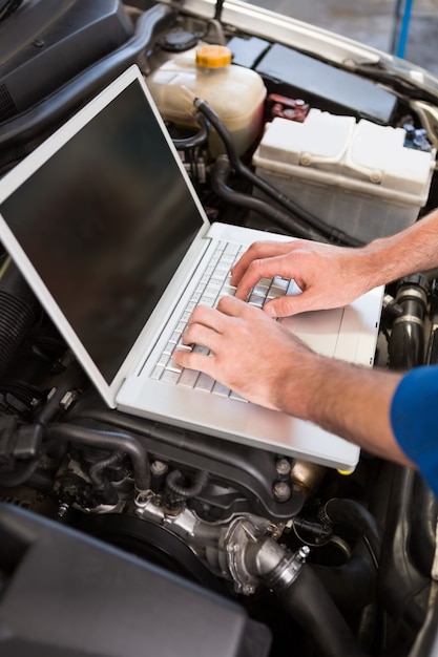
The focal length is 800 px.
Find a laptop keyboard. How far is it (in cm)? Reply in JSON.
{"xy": [211, 298], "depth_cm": 106.2}
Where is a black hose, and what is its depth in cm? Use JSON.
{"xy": [266, 186], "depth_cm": 127.2}
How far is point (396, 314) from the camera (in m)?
1.134
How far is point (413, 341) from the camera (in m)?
1.082
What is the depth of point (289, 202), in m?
1.274
